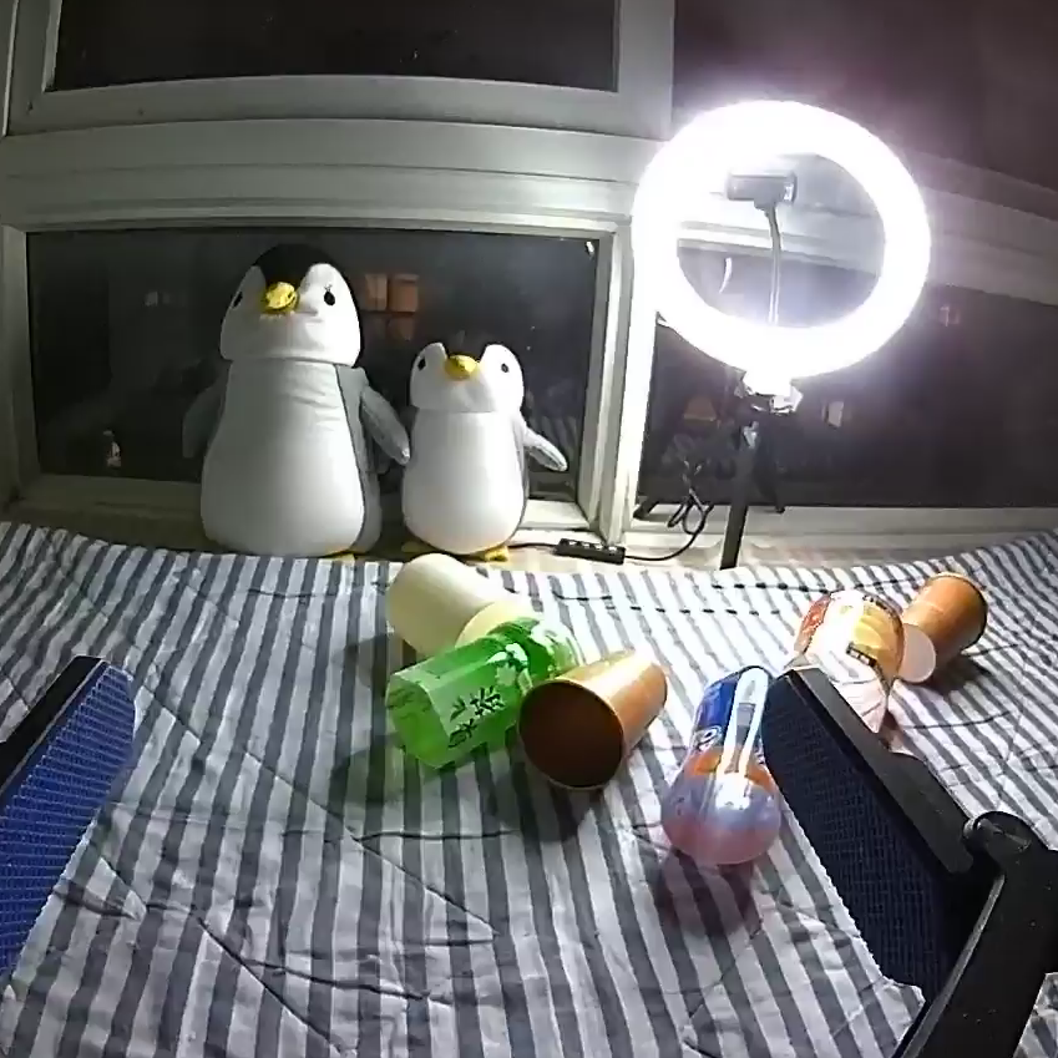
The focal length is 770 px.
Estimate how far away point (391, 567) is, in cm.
70.5
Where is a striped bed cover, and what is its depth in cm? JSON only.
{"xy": [476, 963], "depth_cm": 30.2}
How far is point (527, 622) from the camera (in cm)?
50.2
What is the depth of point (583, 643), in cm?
59.7
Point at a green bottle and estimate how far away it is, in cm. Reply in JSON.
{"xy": [455, 705], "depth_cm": 43.5}
